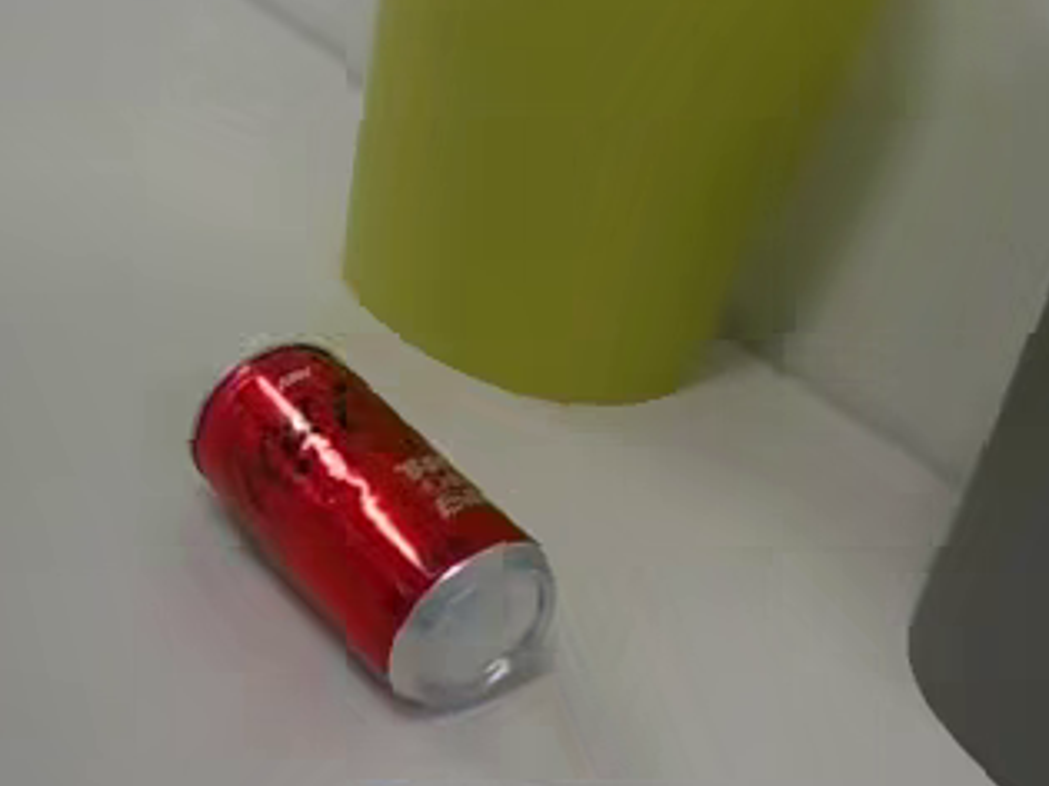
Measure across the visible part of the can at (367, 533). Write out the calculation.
Actual size ≈ 5.0 cm
Edge pixels: (308, 597), (441, 456)
Apparent size = sqrt((441 - 308)^2 + (597 - 456)^2) = 194 px
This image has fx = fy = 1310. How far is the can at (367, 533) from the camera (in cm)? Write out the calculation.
Distance from the camera = focal length * actual size / apparent size = 1310 * 5.0 / 194 = 33.8 cm
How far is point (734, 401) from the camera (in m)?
0.579
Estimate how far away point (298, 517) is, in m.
0.338
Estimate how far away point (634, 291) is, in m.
0.498
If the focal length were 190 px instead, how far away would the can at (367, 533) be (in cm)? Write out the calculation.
Distance from the camera = focal length * actual size / apparent size = 190 * 5.0 / 194 = 4.9 cm
